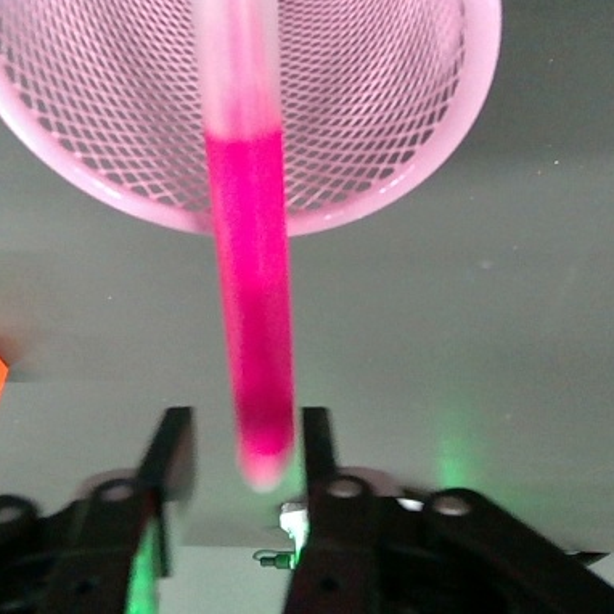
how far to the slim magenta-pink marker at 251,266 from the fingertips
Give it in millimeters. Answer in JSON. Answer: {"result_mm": 76}
